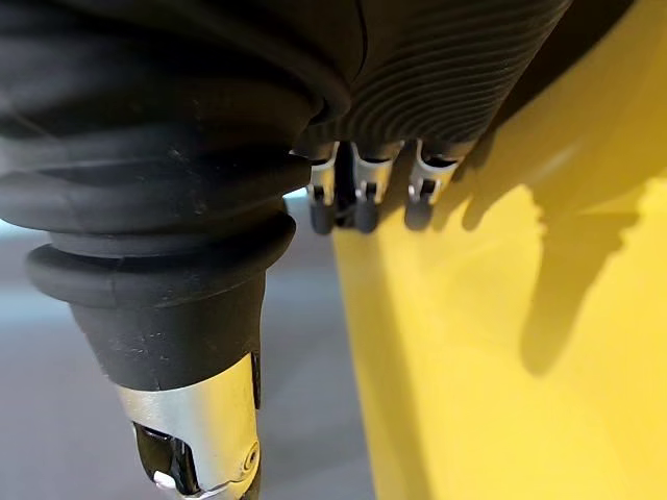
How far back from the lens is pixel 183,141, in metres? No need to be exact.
0.05 m
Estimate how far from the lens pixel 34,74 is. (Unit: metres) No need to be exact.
0.04 m
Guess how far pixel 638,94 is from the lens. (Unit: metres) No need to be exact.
0.10 m
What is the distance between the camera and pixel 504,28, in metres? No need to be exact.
0.07 m
